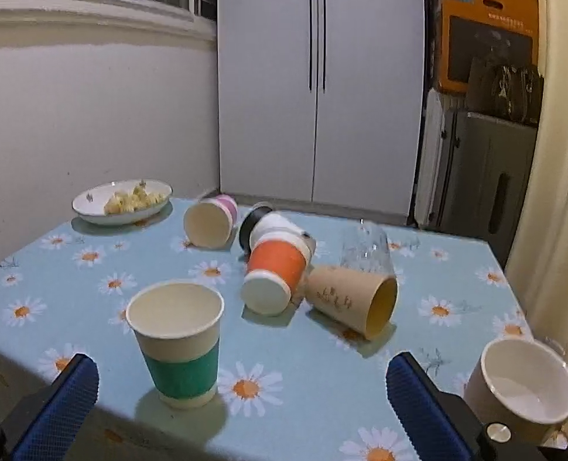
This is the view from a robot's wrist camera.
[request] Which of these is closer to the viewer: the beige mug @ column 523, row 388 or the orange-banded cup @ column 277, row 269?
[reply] beige mug
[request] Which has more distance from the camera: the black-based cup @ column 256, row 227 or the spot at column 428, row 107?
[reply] spot at column 428, row 107
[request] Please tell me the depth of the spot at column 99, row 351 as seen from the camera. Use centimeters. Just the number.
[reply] 32.1
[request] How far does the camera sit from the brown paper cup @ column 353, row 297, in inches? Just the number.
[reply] 13.9
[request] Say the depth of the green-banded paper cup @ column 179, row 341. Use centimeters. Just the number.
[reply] 23.0
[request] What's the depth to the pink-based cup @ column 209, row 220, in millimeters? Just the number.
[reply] 531
